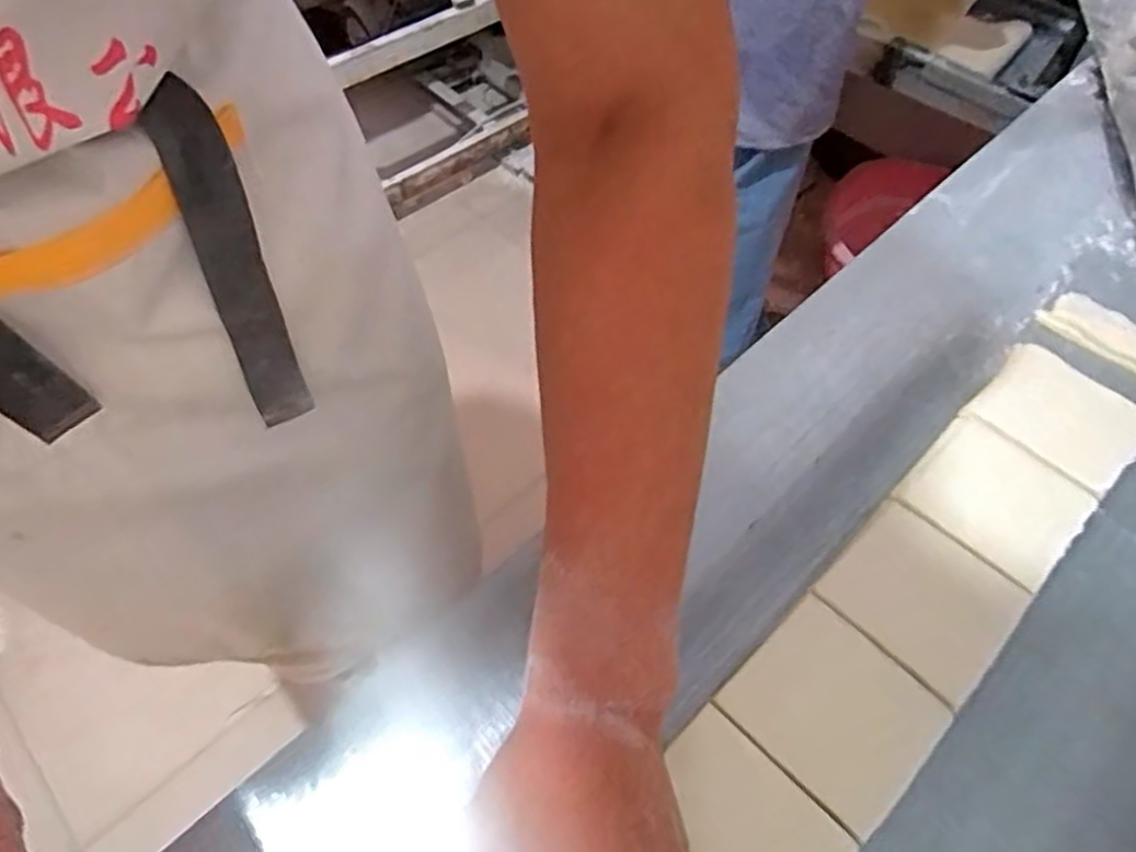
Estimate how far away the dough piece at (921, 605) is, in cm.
38.2
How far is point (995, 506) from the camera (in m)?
0.41
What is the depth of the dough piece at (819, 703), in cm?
35.1
